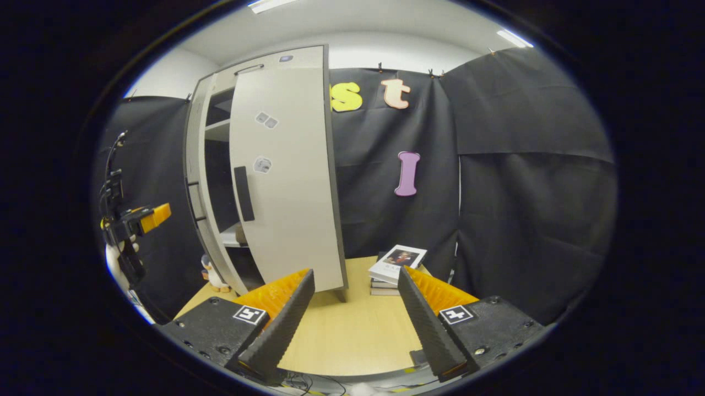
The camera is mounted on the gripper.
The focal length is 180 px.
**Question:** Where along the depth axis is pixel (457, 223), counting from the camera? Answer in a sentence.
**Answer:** In camera coordinates, pixel (457, 223) has a depth of 102.0 centimeters.

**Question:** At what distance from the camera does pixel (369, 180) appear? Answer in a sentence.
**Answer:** Pixel (369, 180) sits 99.7 centimeters from the camera.

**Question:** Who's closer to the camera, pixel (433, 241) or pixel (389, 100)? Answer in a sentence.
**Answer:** Between pixel (433, 241) and pixel (389, 100), the one that comes first in depth is pixel (389, 100).

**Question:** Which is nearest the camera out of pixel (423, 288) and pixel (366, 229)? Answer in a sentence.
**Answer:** Depth-wise, of pixel (423, 288) and pixel (366, 229), the nearer is pixel (423, 288).

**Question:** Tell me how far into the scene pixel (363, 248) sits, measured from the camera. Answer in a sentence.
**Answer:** From the viewpoint of this photo, pixel (363, 248) is 107.1 centimeters away.

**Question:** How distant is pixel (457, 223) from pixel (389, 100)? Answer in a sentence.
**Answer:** Between pixel (389, 100) and pixel (457, 223), the distance is 101.2 centimeters.

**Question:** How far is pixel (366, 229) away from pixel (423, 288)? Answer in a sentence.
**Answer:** As the crow flies, pixel (366, 229) to pixel (423, 288) is 95.6 centimeters.

